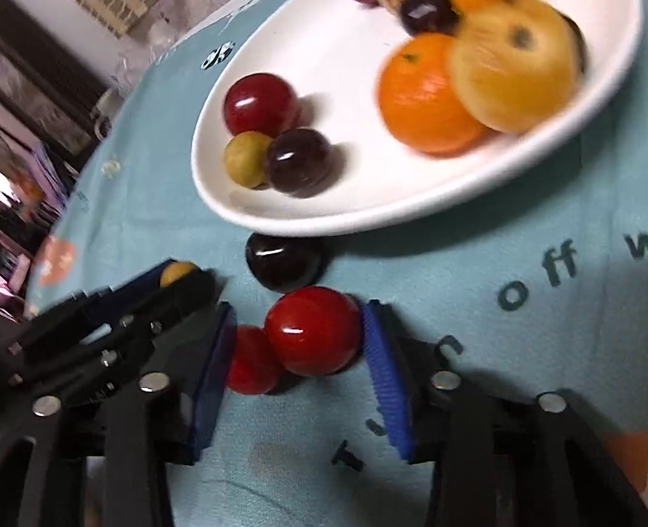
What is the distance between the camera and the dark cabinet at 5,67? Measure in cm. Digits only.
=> 97.6
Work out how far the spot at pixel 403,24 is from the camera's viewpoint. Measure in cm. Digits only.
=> 15.5
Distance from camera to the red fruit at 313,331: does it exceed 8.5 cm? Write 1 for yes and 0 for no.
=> 1
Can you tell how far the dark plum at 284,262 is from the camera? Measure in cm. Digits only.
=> 14.2
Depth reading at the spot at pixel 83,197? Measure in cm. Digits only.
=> 42.9
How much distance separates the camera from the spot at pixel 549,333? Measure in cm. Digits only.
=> 8.9
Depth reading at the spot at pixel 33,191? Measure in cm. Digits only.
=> 202.1
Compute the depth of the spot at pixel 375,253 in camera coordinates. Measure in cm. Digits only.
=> 13.7
